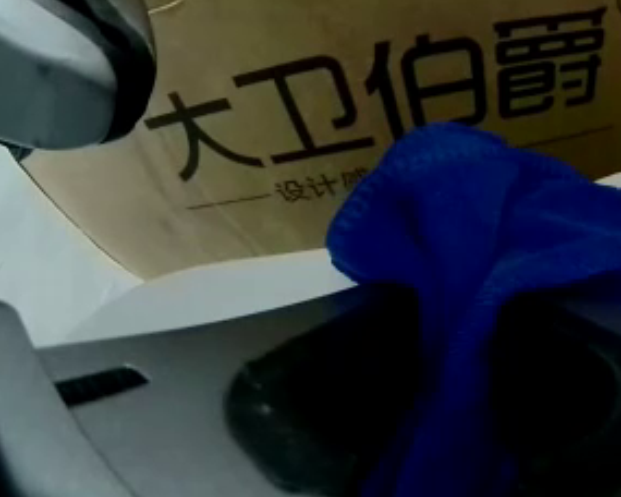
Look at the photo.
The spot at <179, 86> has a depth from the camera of 0.227 m.
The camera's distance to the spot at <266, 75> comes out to 0.205 m.
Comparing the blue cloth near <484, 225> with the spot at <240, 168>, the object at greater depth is the spot at <240, 168>.
